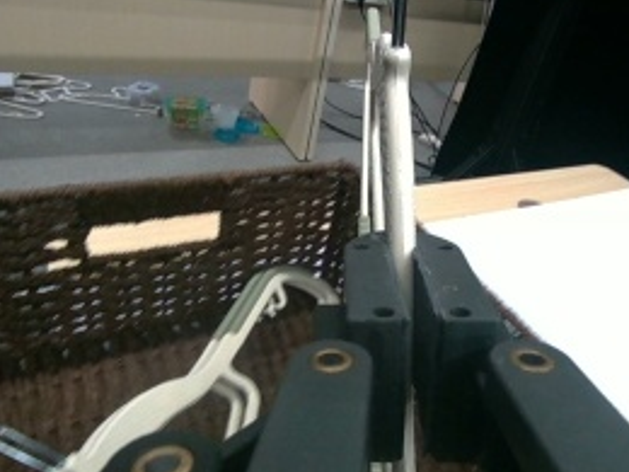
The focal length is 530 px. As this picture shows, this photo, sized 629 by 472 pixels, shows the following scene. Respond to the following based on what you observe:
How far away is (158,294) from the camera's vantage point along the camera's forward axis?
35.3cm

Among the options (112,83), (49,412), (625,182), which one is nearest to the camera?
(49,412)

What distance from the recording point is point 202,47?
5.333ft

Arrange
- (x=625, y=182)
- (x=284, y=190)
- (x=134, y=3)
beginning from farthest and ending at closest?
(x=134, y=3) → (x=625, y=182) → (x=284, y=190)

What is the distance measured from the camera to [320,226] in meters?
0.39

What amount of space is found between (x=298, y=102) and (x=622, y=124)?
1.09 metres

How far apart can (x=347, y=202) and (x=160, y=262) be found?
0.431ft

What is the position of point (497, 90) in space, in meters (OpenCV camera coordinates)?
(0.556, -0.442, 1.560)

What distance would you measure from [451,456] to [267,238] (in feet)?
0.97

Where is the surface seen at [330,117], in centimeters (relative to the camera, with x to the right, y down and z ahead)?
(7.3, -52.4, 233.2)

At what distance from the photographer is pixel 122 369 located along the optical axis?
1.100 ft

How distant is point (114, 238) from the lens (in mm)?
355

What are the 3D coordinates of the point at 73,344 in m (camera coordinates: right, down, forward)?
(-0.151, 0.069, 0.342)

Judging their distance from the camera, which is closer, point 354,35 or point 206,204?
point 206,204

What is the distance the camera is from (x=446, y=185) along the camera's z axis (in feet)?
2.17

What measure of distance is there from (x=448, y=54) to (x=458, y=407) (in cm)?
204.9

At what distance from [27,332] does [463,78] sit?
1.98 meters

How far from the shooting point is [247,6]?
1.60m

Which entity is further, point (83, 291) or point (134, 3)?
point (134, 3)

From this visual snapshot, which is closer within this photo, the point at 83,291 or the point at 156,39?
the point at 83,291

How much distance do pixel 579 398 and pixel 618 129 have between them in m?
1.48

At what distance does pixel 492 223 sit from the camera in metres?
0.57

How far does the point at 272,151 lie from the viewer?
2.04 metres
